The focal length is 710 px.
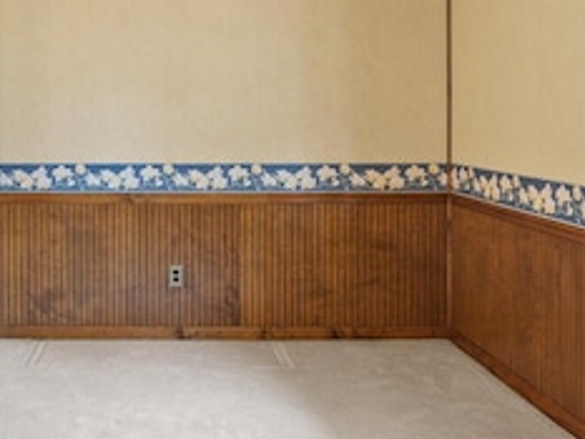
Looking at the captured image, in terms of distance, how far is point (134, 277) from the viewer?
14.2 ft

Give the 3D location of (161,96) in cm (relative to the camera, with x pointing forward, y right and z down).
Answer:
(423, -80, -75)

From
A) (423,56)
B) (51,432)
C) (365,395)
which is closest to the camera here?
(51,432)

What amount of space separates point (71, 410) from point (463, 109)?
274 cm

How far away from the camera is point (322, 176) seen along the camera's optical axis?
14.7 ft

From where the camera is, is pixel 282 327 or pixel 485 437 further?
pixel 282 327

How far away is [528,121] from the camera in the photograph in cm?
370

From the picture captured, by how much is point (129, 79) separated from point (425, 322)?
7.59 ft

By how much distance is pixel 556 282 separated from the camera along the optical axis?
354cm

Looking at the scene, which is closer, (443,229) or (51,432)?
(51,432)

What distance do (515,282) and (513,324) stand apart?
21 centimetres

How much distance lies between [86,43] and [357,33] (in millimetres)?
1661

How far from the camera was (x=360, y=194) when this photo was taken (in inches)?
178

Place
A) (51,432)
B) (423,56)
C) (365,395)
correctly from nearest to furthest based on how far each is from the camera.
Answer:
(51,432) → (365,395) → (423,56)

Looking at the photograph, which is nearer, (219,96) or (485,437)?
(485,437)

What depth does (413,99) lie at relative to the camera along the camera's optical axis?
4525 millimetres

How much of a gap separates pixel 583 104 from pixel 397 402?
5.18ft

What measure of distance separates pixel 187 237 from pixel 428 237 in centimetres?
145

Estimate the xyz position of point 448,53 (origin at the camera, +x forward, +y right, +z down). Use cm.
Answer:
(451, 92, -103)

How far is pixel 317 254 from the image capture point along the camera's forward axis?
178 inches

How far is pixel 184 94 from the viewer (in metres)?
4.26

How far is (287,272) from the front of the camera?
177 inches

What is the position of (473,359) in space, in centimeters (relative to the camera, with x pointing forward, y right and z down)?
(433, 93, 72)
